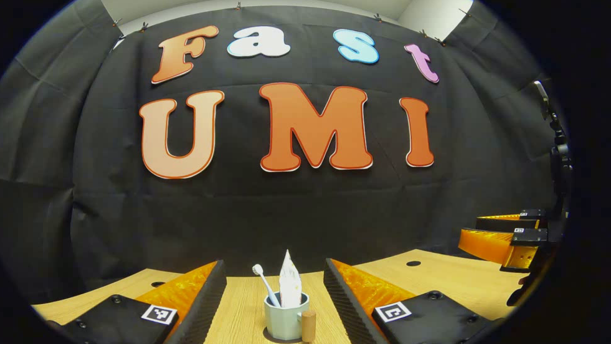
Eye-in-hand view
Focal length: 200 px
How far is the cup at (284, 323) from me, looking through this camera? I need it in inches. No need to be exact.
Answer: 10
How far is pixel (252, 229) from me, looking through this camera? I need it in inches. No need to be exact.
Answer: 22
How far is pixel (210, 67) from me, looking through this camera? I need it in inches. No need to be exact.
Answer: 22
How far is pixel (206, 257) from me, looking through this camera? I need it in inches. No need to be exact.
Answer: 20
